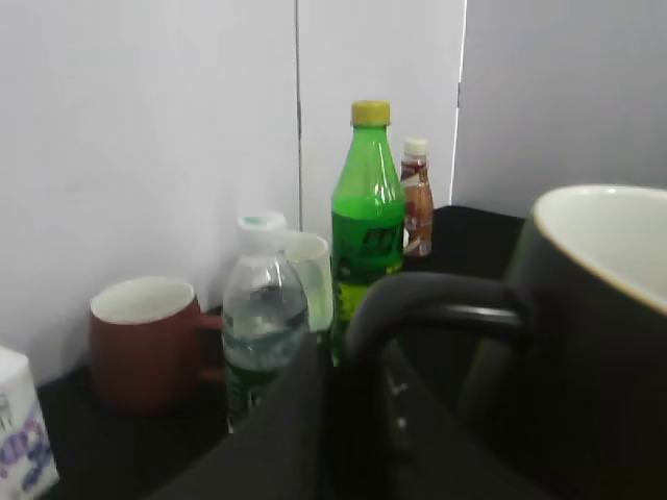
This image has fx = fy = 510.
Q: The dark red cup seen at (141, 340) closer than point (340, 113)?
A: Yes
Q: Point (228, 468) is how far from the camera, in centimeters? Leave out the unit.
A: 6.6
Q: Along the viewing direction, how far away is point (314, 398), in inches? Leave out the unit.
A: 3.4
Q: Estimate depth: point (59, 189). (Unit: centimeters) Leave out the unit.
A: 44.9
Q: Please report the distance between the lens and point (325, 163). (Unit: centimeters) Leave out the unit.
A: 67.5
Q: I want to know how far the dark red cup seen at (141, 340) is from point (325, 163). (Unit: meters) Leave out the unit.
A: 0.374
